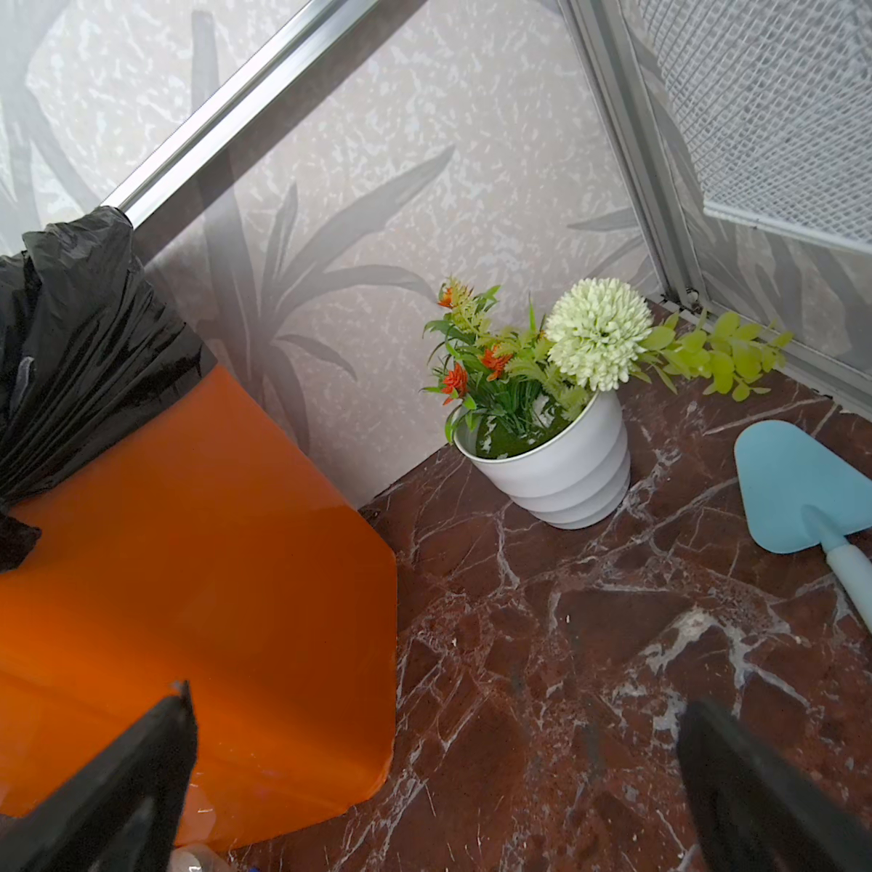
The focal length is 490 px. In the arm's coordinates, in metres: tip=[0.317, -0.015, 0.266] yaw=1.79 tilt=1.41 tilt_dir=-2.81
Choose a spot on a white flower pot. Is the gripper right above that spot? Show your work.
White flower pot: pixel (565, 476)
Going straight down, the gripper lands: below the picture
Offset right in the picture ~ 0.005 m
Offset up in the picture ~ 0.224 m
Picture right, in the arm's axes = (cos(yaw), sin(yaw)) = (cos(1.79), sin(1.79)) = (-0.217, 0.976)
Picture up, in the arm's axes = (-sin(yaw), cos(yaw)) = (-0.976, -0.217)
Move = offset right * picture right + offset up * picture up = 0.005 * (-0.217, 0.976) + 0.224 * (-0.976, -0.217) = (-0.220, -0.044) m
New position = tip + move = (0.317, -0.015) + (-0.220, -0.044) = (0.097, -0.059) m
Length of the move = sqrt((-0.220)**2 + (-0.044)**2) = 0.224 m
Lined up (within 0.02 m)? 0.224 >= 0.02, so no
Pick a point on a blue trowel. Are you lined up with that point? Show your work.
Blue trowel: pixel (807, 482)
Going straight down, the gripper lands: below the picture
Offset right in the picture ~ 0.141 m
Offset up in the picture ~ 0.195 m
Picture right, in the arm's axes = (cos(yaw), sin(yaw)) = (cos(1.79), sin(1.79)) = (-0.217, 0.976)
Picture up, in the arm's axes = (-sin(yaw), cos(yaw)) = (-0.976, -0.217)
Move = offset right * picture right + offset up * picture up = 0.141 * (-0.217, 0.976) + 0.195 * (-0.976, -0.217) = (-0.221, 0.095) m
New position = tip + move = (0.317, -0.015) + (-0.221, 0.095) = (0.096, 0.080) m
Length of the move = sqrt((-0.221)**2 + 0.095**2) = 0.241 m
Lined up (within 0.02 m)? 0.241 >= 0.02, so no
